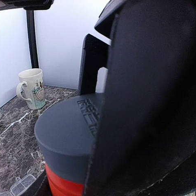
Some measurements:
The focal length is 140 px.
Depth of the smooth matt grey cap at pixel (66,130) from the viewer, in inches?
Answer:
~2.0 in
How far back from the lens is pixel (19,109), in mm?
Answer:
~495 mm
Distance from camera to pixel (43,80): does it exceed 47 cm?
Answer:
yep
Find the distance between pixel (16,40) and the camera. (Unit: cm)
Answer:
~55.1 cm
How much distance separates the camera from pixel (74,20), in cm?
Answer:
~56.4 cm
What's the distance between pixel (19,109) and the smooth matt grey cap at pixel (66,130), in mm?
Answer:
~534 mm
